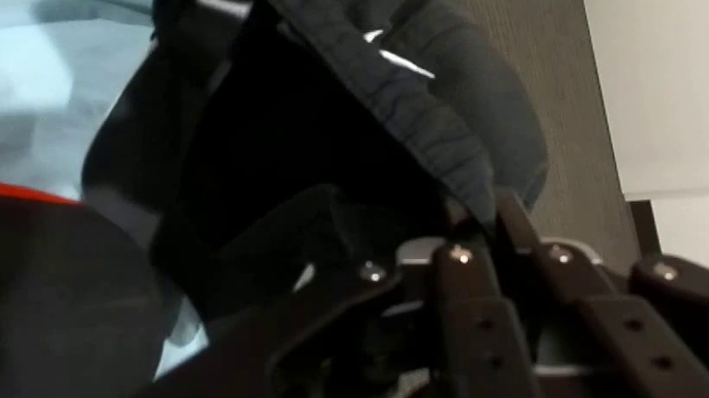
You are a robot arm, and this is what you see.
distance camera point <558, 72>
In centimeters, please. 248.1 centimeters
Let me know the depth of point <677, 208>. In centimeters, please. 271.6 centimeters
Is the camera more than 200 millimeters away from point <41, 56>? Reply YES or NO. YES
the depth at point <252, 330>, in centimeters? 10.5 centimeters
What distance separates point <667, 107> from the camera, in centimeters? 262.2 centimeters
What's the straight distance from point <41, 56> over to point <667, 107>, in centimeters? 274.8 centimeters
